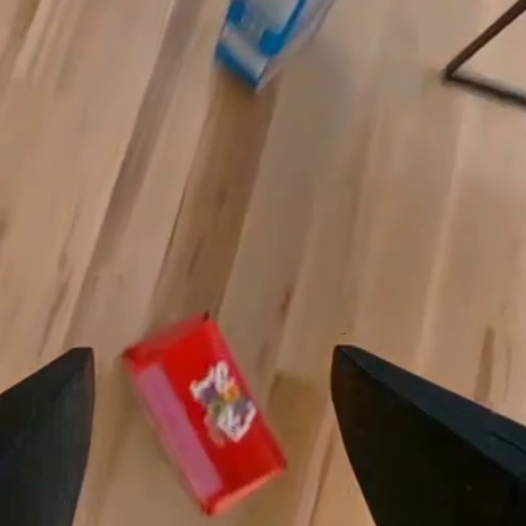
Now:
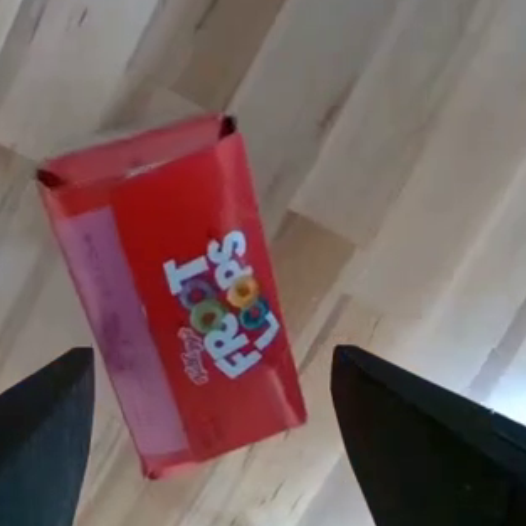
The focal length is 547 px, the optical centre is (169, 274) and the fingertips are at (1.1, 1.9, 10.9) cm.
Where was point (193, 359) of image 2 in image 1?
[214, 433]
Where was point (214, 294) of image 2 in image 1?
[217, 396]
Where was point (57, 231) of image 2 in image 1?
[135, 378]
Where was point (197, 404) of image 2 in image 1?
[221, 459]
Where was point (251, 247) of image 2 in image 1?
[231, 370]
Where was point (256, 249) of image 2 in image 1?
[234, 370]
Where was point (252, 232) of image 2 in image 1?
[230, 362]
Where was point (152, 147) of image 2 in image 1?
[174, 331]
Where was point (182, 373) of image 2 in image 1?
[210, 442]
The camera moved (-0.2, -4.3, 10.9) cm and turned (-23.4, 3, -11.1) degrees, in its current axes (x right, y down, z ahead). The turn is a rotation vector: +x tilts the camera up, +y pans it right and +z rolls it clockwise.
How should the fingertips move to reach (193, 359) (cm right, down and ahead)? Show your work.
In image 1: (214, 433)
Lens distortion: small
Without the rotation = (214, 433) rotated by (23.4, -3, 11.1) degrees = (175, 209)
Shift in y = 209 - 359 = -150 px
Pixels from centre = 209 - 274 = -65 px
Depth = (focal length × move down - pixels from centre × move ahead) / shift = (547 × (-4.3) - (-65) × 10.9) / (-150) = (-2352.1 - (-708.5)) / (-150) = -1643.6 / (-150) = 11.0 cm
Right of the camera = (x - centre x) × depth / focal length = (193 - 169) × 11.0 / 547 = 0.5 cm
Down from the camera = (y - centre y) × depth / focal length = (359 - 274) × 11.0 / 547 = 1.7 cm
From the fingertips = (right, down, depth) - fingertips = (0.5, 1.7, 11.0) - (1.1, 1.9, 10.9) = (-0.6, -0.2, 0.1) cm
Between the fingers? yes
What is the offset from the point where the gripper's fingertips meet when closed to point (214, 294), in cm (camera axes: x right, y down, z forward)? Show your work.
In image 1: (217, 396)
Lens distortion: small
Without the rotation = (217, 396) rotated by (23.4, -3, 11.1) degrees = (185, 175)
Shift in y = 175 - 294 = -119 px
Pixels from centre = 175 - 274 = -99 px
Depth = (focal length × move down - pixels from centre × move ahead) / shift = (547 × (-4.3) - (-99) × 10.9) / (-119) = (-2352.1 - (-1079.1)) / (-119) = -1273 / (-119) = 10.7 cm
Right of the camera = (x - centre x) × depth / focal length = (214 - 169) × 10.7 / 547 = 0.9 cm
Down from the camera = (y - centre y) × depth / focal length = (294 - 274) × 10.7 / 547 = 0.4 cm
From the fingertips = (right, down, depth) - fingertips = (0.9, 0.4, 10.7) - (1.1, 1.9, 10.9) = (-0.2, -1.5, -0.2) cm
Between the fingers? maybe
